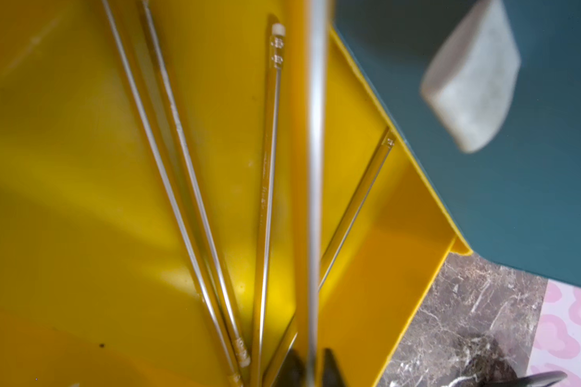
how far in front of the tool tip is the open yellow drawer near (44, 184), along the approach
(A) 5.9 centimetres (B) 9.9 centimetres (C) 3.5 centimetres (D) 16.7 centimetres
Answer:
(C)
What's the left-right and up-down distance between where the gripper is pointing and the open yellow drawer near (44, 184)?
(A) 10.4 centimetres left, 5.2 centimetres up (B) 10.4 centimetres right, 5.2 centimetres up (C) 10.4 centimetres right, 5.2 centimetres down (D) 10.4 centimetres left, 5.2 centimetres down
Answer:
(A)
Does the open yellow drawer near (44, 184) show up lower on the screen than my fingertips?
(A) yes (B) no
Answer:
(B)
